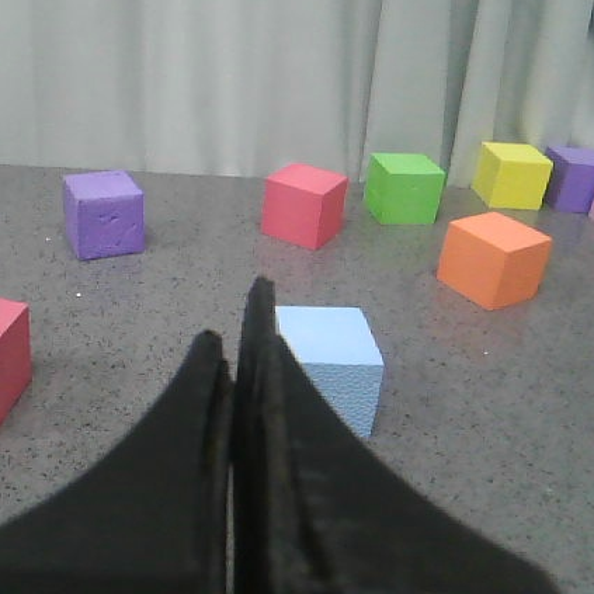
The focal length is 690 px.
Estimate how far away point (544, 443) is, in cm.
44.7
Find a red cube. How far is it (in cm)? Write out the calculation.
Location: (304, 208)
Edge pixels: (264, 200), (343, 212)
Size in the image = √((343 - 264)² + (212 - 200)²) = 80 px
Actual size ≈ 8.1 cm
Depth = focal length × actual size / size in the image = 690 × 8.1 / 80 = 69.9 cm
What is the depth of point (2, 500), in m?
0.37
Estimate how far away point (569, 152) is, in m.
0.81
